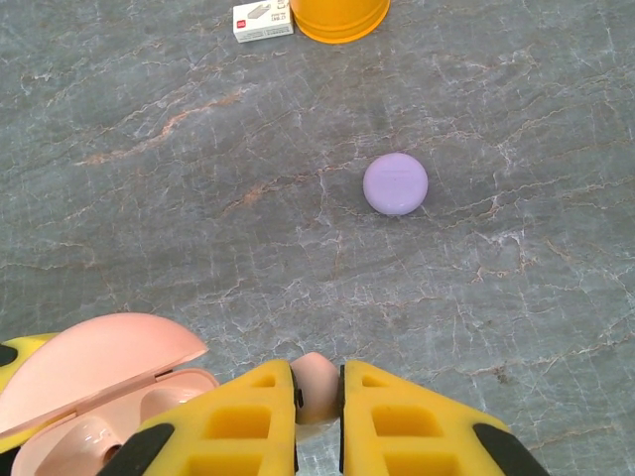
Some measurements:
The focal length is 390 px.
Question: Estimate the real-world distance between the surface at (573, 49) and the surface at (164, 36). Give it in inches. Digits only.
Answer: 14.9

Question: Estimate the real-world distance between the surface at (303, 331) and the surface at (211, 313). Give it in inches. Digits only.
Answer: 3.0

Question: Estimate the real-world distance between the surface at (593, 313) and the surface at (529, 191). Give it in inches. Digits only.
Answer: 3.8

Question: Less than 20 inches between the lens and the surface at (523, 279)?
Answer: yes

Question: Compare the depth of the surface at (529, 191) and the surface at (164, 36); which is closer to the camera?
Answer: surface at (529, 191)

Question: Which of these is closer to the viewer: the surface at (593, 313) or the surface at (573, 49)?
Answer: surface at (593, 313)

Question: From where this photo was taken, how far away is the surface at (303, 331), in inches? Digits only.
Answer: 11.8

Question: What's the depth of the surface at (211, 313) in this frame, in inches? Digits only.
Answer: 12.4

